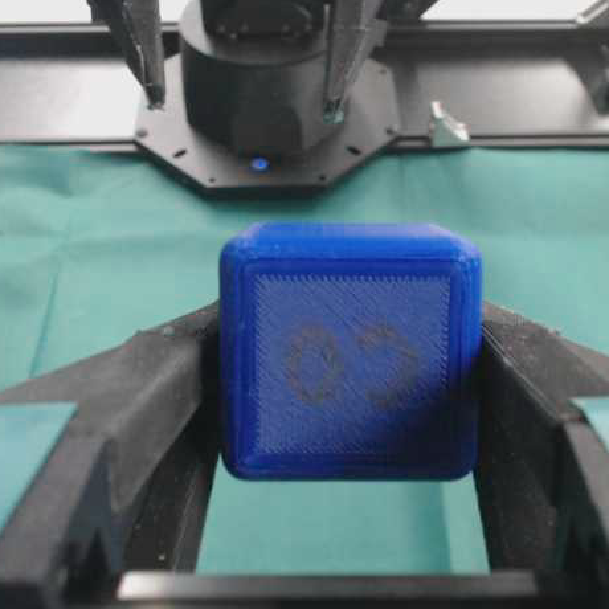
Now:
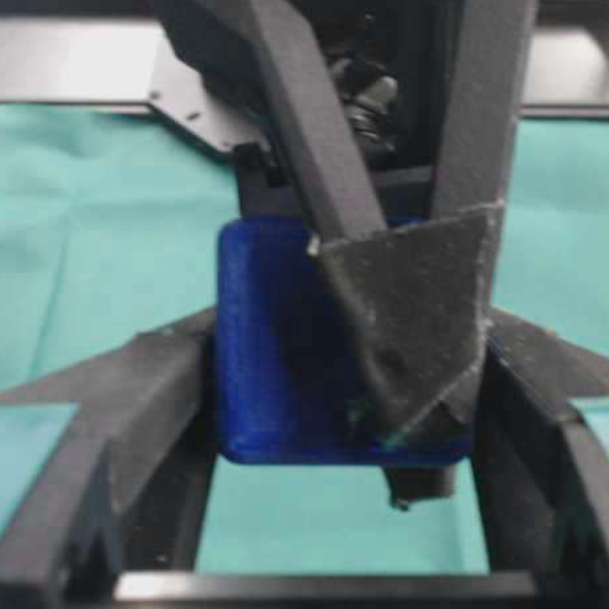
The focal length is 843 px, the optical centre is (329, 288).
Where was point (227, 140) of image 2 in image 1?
[213, 176]
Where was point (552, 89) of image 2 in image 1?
[532, 120]
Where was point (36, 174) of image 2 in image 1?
[25, 213]
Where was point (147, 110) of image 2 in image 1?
[134, 148]
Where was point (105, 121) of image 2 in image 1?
[93, 159]
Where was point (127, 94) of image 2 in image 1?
[114, 133]
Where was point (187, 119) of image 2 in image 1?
[174, 156]
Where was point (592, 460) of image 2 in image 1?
on the gripper
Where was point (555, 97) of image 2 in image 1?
[537, 127]
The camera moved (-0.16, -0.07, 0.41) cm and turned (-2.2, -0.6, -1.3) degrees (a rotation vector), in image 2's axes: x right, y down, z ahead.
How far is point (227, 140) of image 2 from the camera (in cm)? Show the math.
Match in image 1: (213, 176)
Lens distortion: small
Without the rotation = (213, 176) rotated by (2.2, 0.6, 1.3) degrees = (224, 141)
Parallax in x = 224 - 227 = -3 px, too small to triangulate
Depth by eye ≈ 57.3 cm
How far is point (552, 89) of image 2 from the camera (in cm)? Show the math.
Match in image 1: (532, 120)
Lens distortion: small
Without the rotation = (532, 120) rotated by (2.2, 0.6, 1.3) degrees = (547, 90)
Parallax in x = 547 - 552 = -5 px, too small to triangulate
Depth by eye ≈ 65.8 cm
